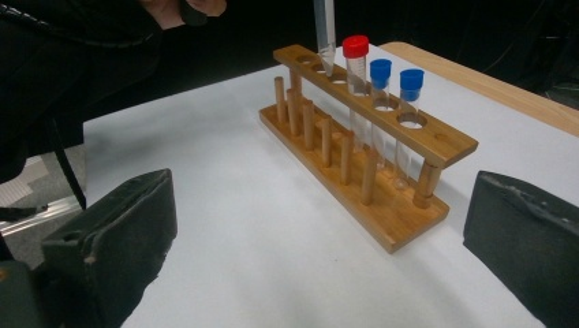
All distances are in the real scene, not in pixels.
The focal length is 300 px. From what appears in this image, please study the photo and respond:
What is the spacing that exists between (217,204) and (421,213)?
7.39 inches

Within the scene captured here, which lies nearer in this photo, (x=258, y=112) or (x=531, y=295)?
(x=531, y=295)

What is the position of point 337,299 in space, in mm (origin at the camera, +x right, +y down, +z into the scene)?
(36, 100, 217)

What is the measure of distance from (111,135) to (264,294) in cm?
31.6

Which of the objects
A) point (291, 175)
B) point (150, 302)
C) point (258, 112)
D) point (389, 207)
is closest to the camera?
point (150, 302)

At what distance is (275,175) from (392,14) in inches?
55.14

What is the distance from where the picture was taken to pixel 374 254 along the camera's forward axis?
0.24 metres

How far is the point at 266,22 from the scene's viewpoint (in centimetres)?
102.5

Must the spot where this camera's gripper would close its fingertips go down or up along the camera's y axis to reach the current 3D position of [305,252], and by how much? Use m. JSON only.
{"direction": "down", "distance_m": 0.067}

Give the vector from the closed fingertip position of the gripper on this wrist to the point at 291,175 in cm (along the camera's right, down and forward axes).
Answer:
(-0.6, 0.6, 20.6)

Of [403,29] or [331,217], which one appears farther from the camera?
[403,29]

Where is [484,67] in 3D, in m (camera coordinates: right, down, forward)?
(0.877, -0.431, 1.325)

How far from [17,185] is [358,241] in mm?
1648

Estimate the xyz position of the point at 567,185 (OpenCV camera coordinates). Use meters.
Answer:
(0.264, 0.021, 0.279)

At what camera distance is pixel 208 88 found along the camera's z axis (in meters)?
0.48

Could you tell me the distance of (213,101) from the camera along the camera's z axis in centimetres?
44.9

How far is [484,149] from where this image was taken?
1.068ft

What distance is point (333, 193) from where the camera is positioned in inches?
11.27

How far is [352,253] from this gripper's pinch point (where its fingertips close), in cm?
15.4

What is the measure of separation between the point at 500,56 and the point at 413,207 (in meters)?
1.38

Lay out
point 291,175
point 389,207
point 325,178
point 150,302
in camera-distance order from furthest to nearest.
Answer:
point 291,175 > point 325,178 > point 389,207 > point 150,302

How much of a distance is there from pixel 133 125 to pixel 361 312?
378 millimetres

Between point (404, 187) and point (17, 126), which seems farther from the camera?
point (17, 126)

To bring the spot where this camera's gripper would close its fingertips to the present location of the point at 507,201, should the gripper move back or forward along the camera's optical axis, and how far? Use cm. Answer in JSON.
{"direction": "back", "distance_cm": 4.0}

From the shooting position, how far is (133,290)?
0.07m

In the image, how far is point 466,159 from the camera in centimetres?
31.7

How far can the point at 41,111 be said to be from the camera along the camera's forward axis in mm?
297
